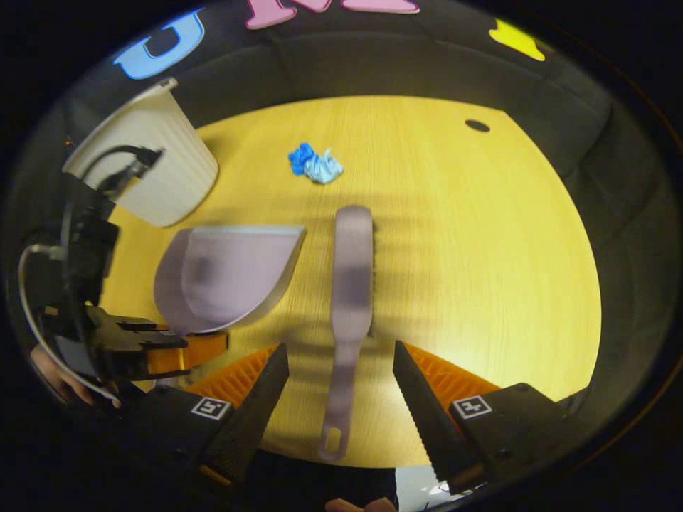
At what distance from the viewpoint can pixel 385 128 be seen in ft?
1.054

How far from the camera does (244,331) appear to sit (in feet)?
0.744

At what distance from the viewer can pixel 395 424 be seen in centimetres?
16.5

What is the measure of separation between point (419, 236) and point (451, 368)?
17.1 cm

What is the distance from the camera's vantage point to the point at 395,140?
0.306 metres

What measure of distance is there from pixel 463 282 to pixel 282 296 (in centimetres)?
19.4

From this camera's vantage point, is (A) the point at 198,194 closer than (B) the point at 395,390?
No

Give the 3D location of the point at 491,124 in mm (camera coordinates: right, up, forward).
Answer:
(304, 302, 310)

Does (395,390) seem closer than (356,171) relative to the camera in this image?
Yes

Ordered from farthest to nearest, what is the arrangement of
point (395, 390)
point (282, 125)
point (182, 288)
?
point (282, 125), point (182, 288), point (395, 390)

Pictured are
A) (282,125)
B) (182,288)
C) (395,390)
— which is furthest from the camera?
(282,125)

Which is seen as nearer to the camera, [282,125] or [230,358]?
[230,358]

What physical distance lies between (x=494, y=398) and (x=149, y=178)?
0.402 meters

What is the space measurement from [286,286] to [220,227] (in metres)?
0.144

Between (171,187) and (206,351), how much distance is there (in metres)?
0.260

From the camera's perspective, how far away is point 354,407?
181 mm

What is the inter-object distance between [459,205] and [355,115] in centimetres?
27.2

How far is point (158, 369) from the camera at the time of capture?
0.380 ft

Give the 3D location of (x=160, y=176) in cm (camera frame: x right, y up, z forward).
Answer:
(-24.9, 12.8, 22.3)

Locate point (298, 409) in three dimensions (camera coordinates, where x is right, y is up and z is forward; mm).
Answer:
(-44, -182, 185)

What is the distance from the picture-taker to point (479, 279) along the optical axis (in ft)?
0.695

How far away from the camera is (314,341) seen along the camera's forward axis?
21.4 cm

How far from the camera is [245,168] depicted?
33.1cm
